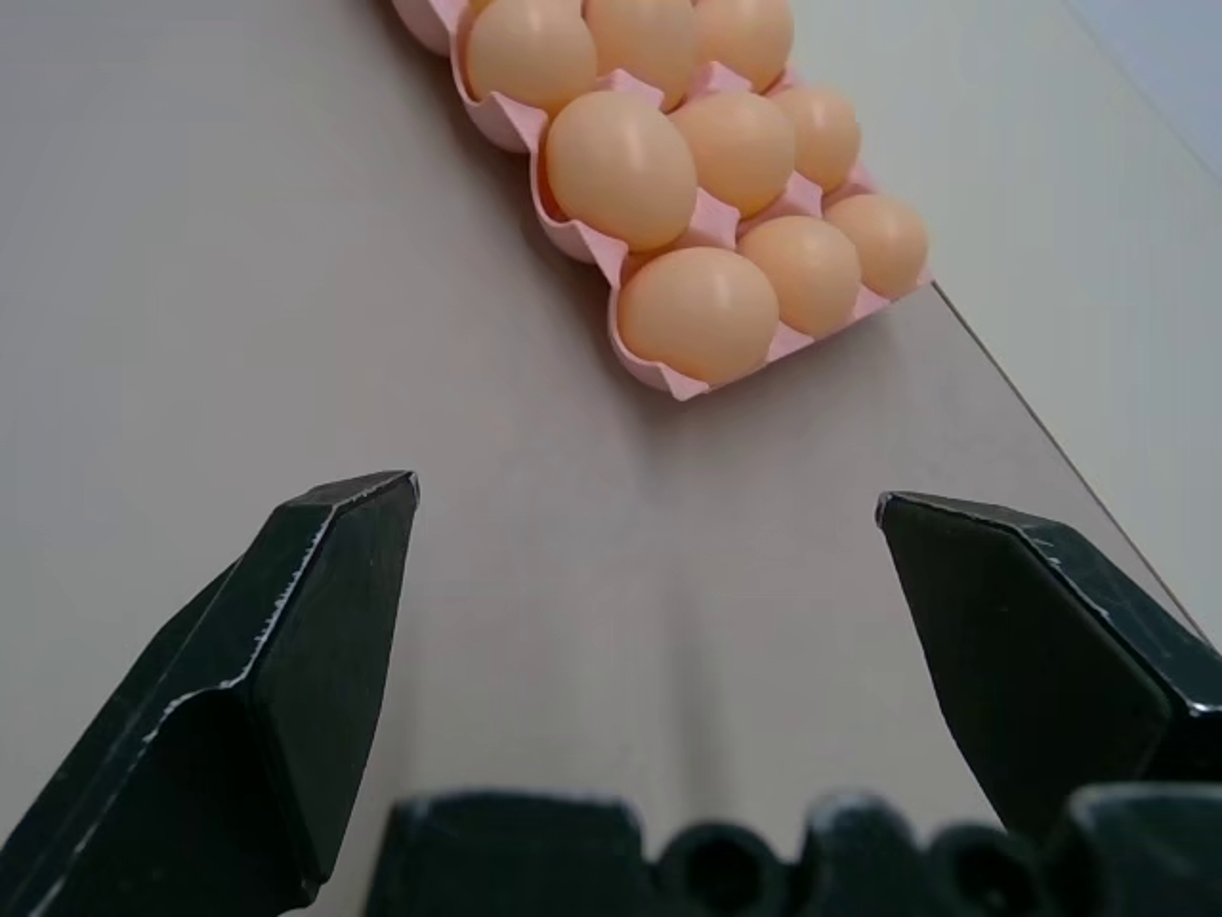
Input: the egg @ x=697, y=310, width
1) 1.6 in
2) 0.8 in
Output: 1)
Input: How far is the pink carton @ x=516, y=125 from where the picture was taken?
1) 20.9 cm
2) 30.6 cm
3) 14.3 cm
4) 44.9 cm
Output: 1)
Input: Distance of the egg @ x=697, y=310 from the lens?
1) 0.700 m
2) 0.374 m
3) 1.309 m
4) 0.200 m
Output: 4)
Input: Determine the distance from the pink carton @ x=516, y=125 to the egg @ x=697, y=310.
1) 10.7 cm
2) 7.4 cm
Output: 2)
